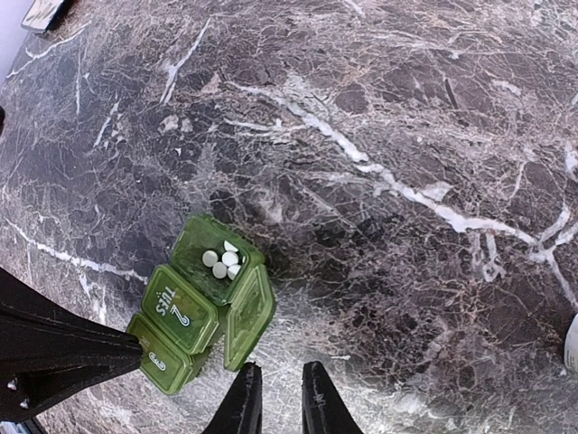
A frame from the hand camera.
Prompt: In the left-right direction, how far is the lid at (173,305) from the fingers? Use m.
Response: left by 0.05

Prompt: How much approach distance remains between the fingertips and the lid at (173,305)? Use m.
Response: 0.04

